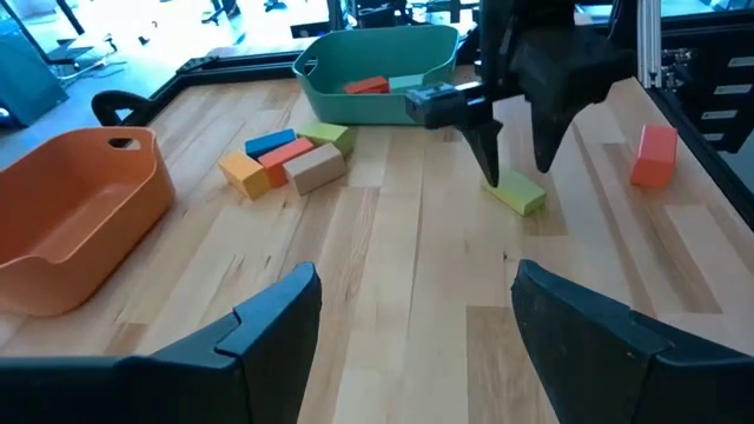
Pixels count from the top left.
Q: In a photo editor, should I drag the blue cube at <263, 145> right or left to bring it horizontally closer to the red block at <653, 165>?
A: Right.
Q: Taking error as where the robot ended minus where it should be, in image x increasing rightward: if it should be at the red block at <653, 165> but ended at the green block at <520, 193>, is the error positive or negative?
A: Negative.
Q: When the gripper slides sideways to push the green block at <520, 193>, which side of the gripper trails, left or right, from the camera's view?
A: Left.
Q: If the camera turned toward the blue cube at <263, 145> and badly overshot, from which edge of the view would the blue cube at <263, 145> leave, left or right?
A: Right.
